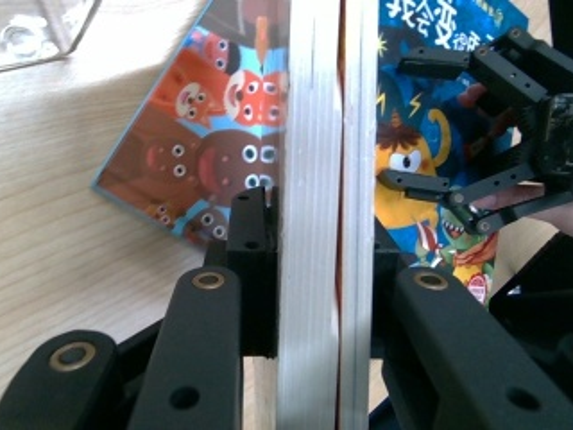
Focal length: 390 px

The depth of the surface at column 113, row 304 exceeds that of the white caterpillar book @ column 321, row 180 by 12.4cm.
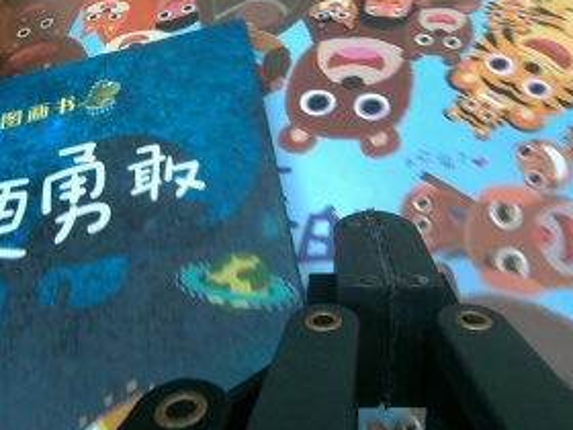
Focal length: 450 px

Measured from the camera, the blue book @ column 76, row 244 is 13.1cm away.
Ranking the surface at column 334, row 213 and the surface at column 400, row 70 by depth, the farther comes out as the surface at column 400, row 70.
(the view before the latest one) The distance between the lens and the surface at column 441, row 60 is 25.0cm.
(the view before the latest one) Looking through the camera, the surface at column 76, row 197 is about 18.2cm away.
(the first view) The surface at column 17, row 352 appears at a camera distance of 17.0cm.
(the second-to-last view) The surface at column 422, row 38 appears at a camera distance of 28.5cm.
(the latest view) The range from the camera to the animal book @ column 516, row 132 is 13.0cm.
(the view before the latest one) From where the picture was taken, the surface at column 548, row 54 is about 24.5cm away.
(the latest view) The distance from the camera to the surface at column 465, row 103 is 13.9cm.
